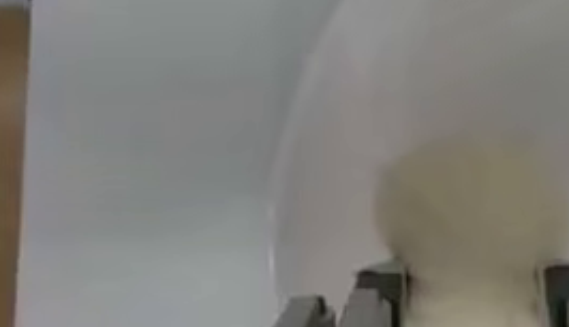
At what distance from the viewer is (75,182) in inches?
11.21

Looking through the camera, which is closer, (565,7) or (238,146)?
(565,7)

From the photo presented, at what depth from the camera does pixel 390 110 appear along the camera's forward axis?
0.254 meters

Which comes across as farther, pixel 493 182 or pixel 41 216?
pixel 41 216

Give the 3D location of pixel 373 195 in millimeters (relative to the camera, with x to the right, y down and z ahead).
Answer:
(33, 12, 260)

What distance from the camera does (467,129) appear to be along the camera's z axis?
255 mm

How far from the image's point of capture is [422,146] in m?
0.257

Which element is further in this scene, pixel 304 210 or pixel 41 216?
pixel 41 216

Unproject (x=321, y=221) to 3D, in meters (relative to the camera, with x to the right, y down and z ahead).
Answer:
(0.014, 0.021, 0.260)

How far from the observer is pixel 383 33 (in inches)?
9.71

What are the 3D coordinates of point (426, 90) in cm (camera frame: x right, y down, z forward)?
(5.2, -2.6, 25.3)

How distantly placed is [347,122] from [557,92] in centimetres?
7.9

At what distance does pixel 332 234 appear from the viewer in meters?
0.261

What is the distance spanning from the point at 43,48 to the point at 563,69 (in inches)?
7.58

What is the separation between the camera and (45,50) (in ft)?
0.922

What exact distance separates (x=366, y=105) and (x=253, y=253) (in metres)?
0.072

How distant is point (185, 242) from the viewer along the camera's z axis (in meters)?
0.281

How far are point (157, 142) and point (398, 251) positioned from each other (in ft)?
0.324

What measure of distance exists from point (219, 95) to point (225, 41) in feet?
0.066

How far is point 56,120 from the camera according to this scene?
283 millimetres
